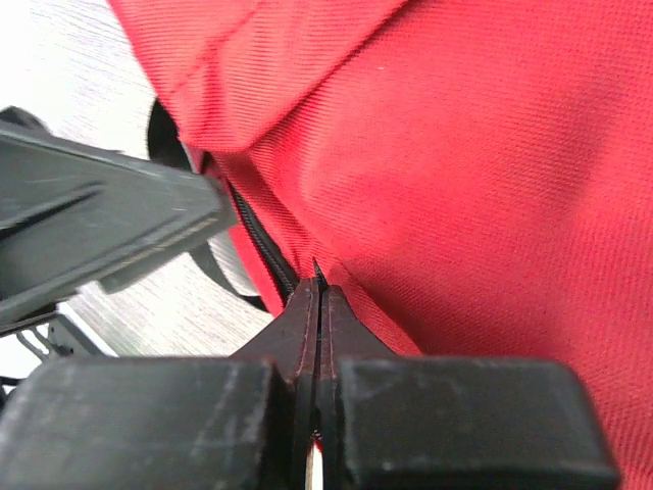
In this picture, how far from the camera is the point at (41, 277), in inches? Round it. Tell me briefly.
The point at (41, 277) sits about 5 in away.

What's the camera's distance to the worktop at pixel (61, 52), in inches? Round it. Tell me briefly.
Close to 14 in.

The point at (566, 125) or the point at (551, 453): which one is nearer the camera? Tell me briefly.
Going with the point at (551, 453).

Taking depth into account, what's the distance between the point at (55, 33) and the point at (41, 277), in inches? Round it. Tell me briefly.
approx 14 in

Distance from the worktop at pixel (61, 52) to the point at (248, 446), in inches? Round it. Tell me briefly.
Best guess: 18 in.

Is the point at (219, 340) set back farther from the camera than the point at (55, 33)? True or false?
False

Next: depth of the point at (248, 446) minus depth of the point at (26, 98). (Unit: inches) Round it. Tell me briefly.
Something like -15 in.

